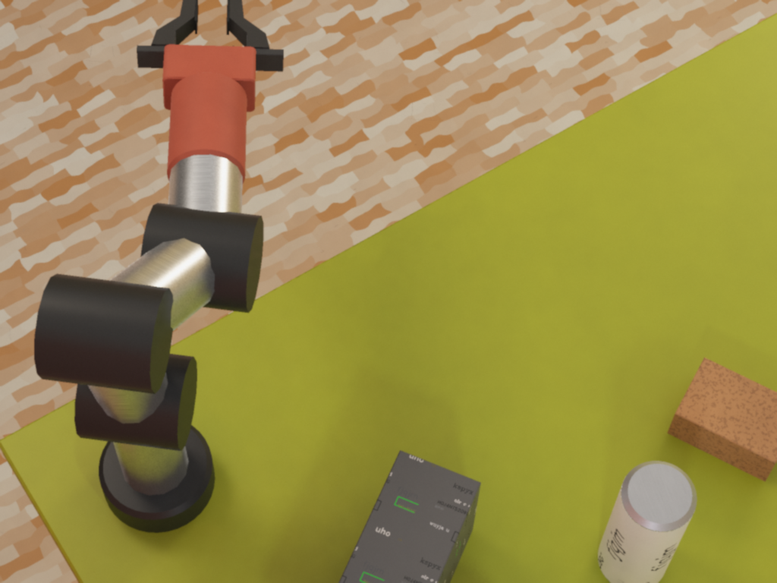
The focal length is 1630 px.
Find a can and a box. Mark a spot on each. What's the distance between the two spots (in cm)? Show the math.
Can: at (646, 523), depth ≈ 113.1 cm
Box: at (729, 419), depth ≈ 127.6 cm
Difference across the image ≈ 10.6 cm
Depth difference = 127.6 - 113.1 = 14.5 cm
Total distance = sqrt(difference across the image^2 + depth difference^2) = sqrt(10.6^2 + 14.5^2) = 18.0 cm
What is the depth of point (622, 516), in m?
1.15
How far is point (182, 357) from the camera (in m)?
1.14
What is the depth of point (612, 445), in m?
1.30
